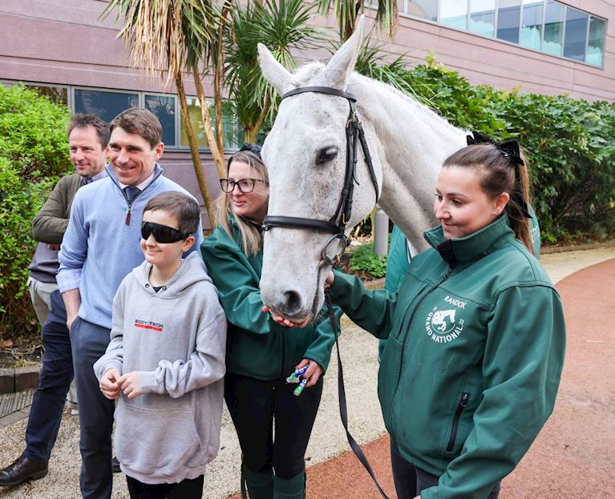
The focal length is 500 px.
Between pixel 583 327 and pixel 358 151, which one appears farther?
pixel 583 327

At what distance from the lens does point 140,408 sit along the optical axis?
2043mm

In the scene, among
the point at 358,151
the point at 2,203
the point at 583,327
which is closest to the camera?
the point at 358,151

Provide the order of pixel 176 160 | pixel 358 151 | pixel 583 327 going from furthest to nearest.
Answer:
pixel 176 160 → pixel 583 327 → pixel 358 151

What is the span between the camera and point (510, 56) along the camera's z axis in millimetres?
16078

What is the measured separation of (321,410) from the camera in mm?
4121

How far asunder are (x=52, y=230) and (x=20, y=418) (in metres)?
1.71

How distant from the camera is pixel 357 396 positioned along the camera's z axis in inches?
173

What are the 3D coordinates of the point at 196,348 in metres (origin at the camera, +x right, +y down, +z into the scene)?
(-0.46, 0.41, 2.06)

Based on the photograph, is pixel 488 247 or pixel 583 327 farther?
pixel 583 327

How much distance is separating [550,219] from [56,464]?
11.3 metres

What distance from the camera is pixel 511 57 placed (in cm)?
1612

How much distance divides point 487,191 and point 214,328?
1.18 meters

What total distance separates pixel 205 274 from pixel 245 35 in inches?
241

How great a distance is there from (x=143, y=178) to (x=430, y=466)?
1.80 meters

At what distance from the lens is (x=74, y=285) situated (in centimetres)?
254

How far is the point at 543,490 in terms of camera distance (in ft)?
10.2

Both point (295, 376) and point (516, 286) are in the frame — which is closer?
point (516, 286)

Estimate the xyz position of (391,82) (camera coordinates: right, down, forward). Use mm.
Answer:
(1151, -2291, 6828)

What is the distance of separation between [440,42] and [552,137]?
5317 millimetres

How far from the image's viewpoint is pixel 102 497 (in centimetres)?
244

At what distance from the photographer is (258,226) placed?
2.19 metres

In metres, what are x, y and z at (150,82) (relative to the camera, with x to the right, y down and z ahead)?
(-2.78, -2.96, 8.82)
